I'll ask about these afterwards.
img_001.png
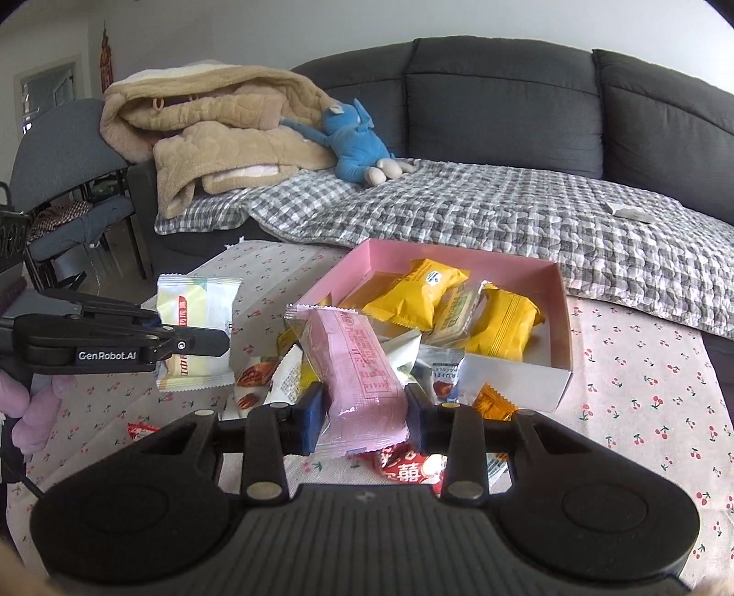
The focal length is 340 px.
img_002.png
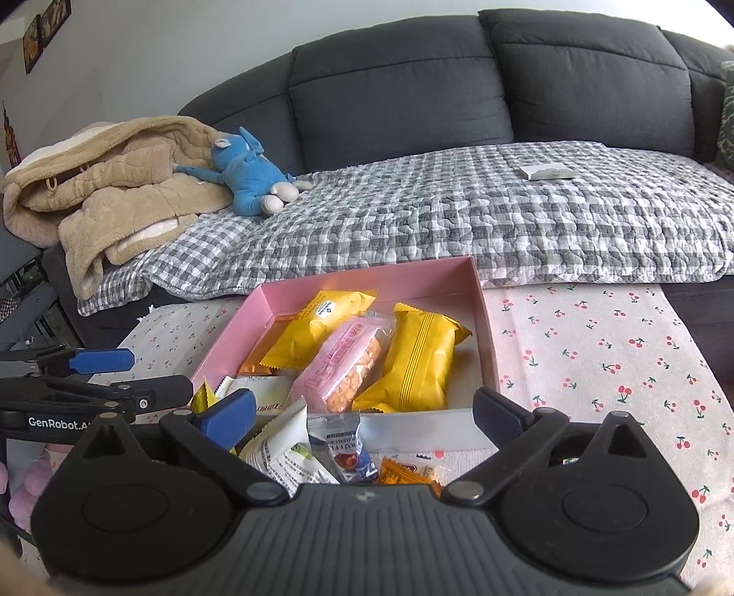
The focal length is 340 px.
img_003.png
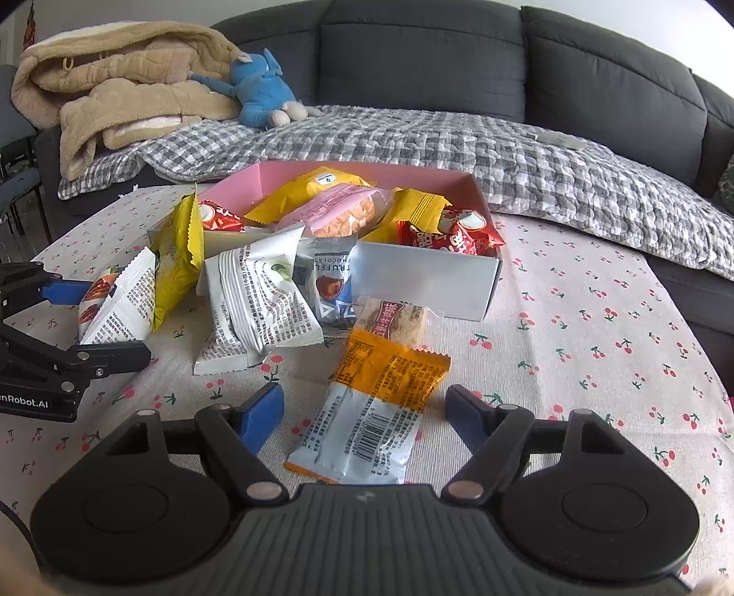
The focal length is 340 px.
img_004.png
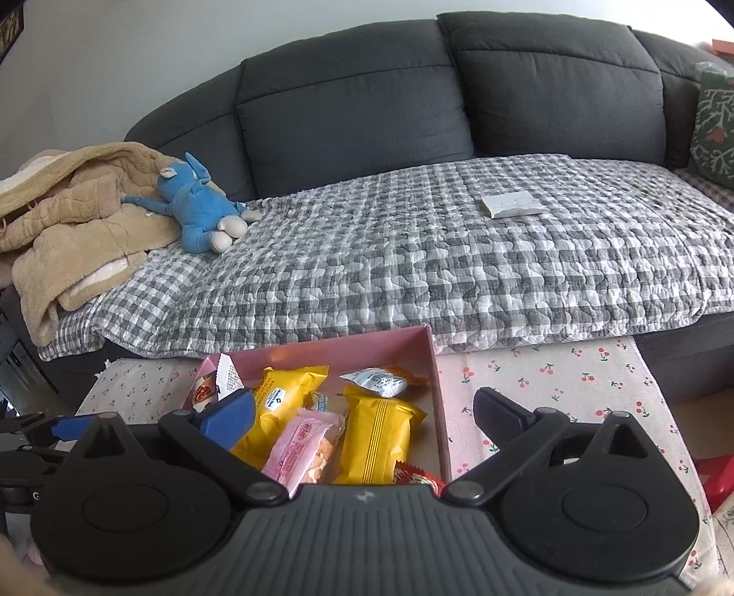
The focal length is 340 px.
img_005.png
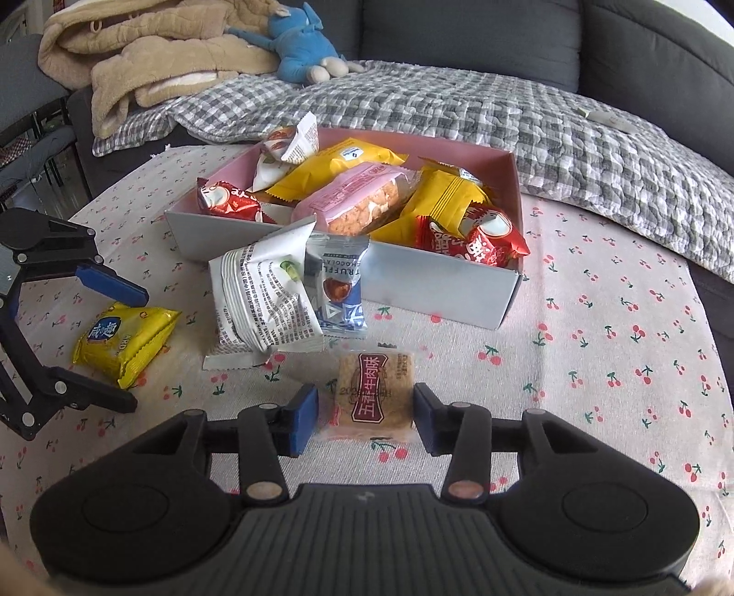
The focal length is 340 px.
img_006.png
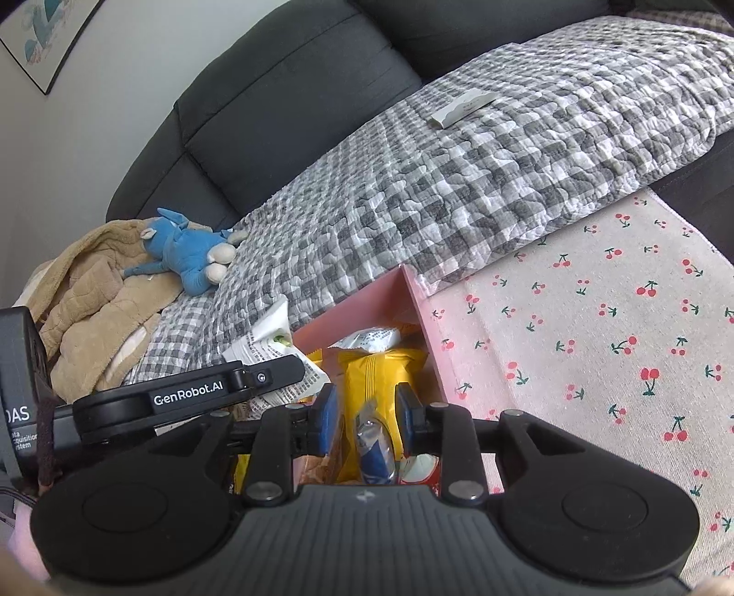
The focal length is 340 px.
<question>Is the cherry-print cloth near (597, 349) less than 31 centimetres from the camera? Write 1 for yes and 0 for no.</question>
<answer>1</answer>
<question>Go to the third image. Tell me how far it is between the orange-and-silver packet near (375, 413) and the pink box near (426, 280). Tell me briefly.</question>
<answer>Roughly 9.3 centimetres in a straight line.</answer>
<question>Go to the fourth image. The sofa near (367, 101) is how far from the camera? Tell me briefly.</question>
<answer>69.6 centimetres, roughly.</answer>
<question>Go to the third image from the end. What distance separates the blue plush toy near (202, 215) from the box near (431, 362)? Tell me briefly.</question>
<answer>Somewhere around 61.4 centimetres.</answer>
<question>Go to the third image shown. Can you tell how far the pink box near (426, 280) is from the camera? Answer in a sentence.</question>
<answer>It's roughly 20.1 centimetres from the lens.</answer>
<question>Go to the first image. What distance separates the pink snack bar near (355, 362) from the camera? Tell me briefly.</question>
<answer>Somewhere near 14.3 centimetres.</answer>
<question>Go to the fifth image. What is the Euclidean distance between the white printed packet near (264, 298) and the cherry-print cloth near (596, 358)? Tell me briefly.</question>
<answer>roughly 20.1 centimetres</answer>
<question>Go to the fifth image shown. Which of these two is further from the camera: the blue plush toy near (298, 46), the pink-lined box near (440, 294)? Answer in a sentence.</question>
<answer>The more distant is the blue plush toy.</answer>
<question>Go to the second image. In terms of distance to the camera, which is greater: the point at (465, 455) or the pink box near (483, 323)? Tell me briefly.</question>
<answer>Farther: the pink box near (483, 323)</answer>
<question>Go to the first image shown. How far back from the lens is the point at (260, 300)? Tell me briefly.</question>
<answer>About 43.8 centimetres from the camera.</answer>
